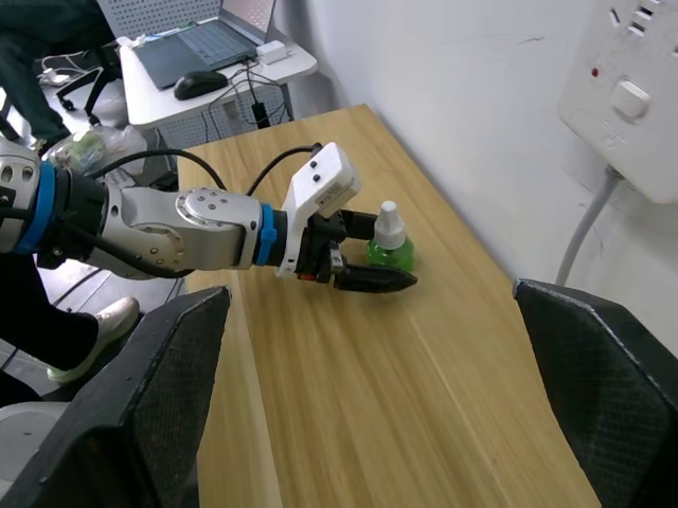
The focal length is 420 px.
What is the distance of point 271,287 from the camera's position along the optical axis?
0.396 meters

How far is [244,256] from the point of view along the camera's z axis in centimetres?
32.6

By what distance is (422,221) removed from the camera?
43.7cm

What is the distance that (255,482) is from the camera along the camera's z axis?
281 mm

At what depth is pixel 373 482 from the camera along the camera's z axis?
0.900ft

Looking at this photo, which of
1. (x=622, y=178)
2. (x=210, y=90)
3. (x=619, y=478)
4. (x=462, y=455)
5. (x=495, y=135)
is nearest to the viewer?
(x=619, y=478)

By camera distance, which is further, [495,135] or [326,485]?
[495,135]

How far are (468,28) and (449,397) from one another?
0.296 metres

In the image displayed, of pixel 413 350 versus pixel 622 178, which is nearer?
pixel 622 178

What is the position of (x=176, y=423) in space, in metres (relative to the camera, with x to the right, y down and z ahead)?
(-0.028, 0.029, 0.070)

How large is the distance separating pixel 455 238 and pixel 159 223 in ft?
0.902

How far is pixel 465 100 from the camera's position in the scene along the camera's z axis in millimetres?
379

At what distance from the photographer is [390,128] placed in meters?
0.604

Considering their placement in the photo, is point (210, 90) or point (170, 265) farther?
point (210, 90)

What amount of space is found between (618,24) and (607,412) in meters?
0.186

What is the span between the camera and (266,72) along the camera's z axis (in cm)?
83.7

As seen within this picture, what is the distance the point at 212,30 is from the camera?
1.053 metres

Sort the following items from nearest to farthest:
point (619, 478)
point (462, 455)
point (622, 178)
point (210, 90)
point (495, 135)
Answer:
point (619, 478), point (622, 178), point (462, 455), point (495, 135), point (210, 90)

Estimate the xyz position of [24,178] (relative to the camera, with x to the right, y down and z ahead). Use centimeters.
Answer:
(-18.8, -4.5, 24.4)

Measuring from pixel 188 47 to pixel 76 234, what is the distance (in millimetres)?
902

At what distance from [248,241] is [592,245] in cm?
24.1

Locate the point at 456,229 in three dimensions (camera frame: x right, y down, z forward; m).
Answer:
(0.120, -0.025, 0.428)

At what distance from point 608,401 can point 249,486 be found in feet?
0.886
